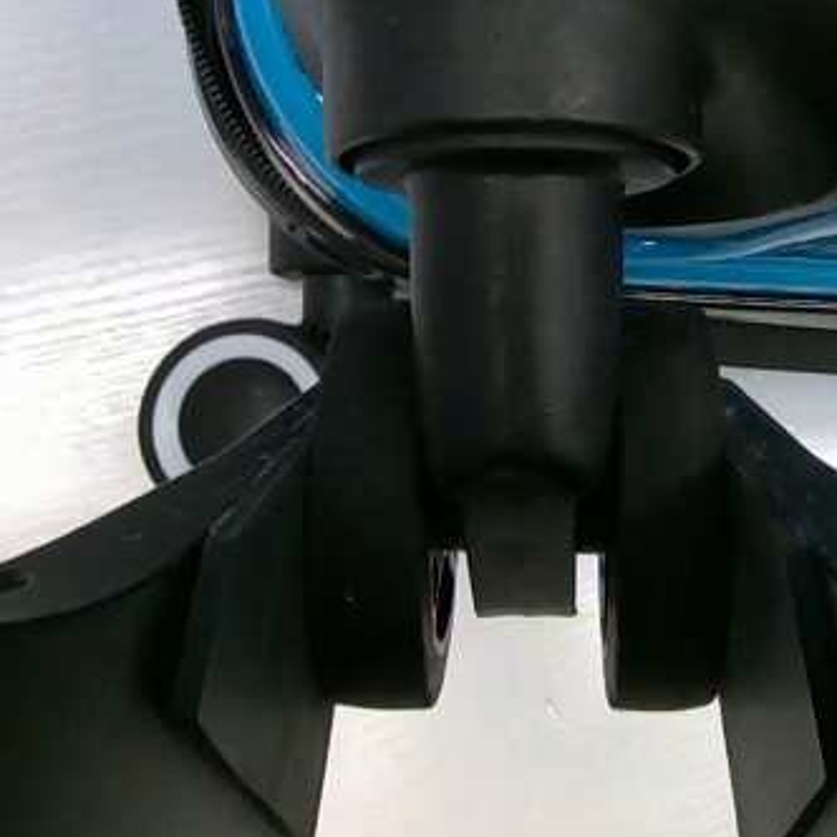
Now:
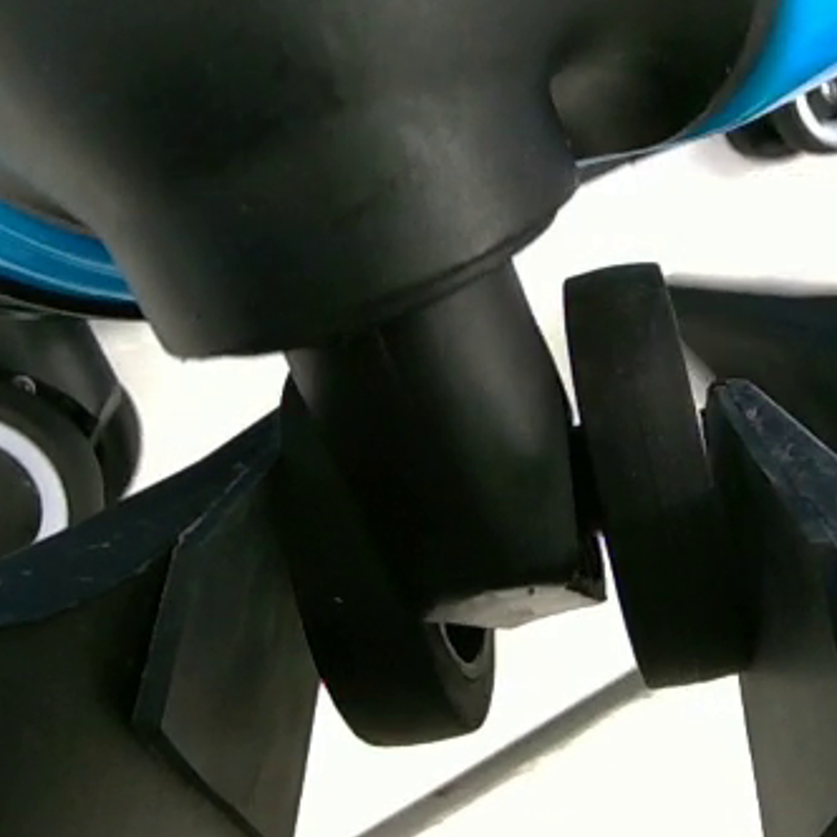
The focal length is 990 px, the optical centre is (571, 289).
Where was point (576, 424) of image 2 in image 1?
moved
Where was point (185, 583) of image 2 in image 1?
on the gripper
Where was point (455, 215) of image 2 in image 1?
moved
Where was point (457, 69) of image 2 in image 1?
moved
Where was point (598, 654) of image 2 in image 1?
out of view
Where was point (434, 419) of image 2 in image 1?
moved
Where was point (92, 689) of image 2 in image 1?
on the gripper
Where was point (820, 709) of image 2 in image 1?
on the gripper
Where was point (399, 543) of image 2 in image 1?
moved
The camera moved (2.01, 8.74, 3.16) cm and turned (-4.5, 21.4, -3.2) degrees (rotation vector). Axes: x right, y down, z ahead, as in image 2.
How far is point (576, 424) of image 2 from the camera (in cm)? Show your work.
Same point in image 1: it moved, so can't triangulate
Estimated depth ~ 11.4 cm
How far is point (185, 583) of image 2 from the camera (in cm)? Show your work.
Same point in image 1: it moves with the camera, so can't triangulate
Estimated depth ~ 8.2 cm
